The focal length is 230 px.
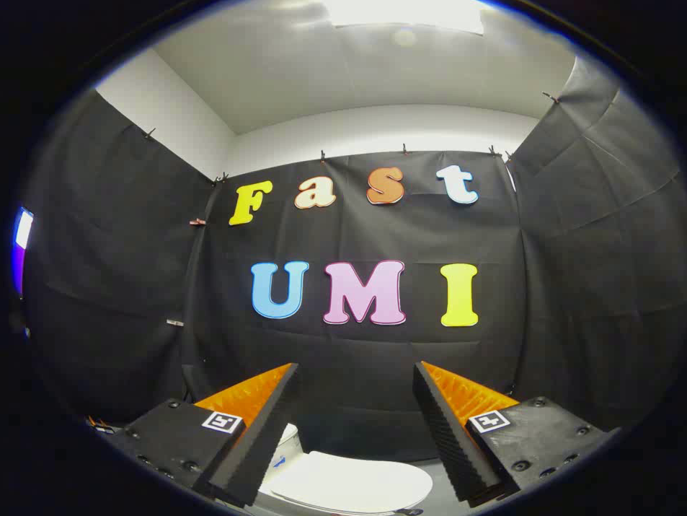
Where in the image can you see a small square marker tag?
(223, 421)

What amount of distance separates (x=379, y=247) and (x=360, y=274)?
6.74 inches

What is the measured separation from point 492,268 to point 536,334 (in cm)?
41.5

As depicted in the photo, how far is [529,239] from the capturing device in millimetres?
846

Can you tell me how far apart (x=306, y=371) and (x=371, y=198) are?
106.0 centimetres

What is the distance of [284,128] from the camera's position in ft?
6.585

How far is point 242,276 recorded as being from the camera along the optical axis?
1210mm

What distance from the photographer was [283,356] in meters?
1.040

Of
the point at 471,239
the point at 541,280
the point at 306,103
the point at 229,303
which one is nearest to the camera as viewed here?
the point at 541,280

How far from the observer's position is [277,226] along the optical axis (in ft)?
4.098

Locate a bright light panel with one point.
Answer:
(406, 11)

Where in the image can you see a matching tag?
(489, 421)

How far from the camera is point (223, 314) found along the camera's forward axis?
117.8 centimetres

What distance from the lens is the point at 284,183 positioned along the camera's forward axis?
1345 mm

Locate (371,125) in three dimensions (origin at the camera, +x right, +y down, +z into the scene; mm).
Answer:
(221, -1349, 1723)

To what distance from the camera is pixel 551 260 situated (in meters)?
0.660

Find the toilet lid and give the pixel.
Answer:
[355,483]

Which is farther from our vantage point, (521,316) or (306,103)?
(306,103)

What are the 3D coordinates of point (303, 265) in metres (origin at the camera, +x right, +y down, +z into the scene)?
(-0.201, 0.045, 1.143)

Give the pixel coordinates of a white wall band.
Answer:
[383, 128]

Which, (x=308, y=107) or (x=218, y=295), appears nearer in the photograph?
(x=218, y=295)

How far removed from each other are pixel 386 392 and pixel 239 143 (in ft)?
9.432
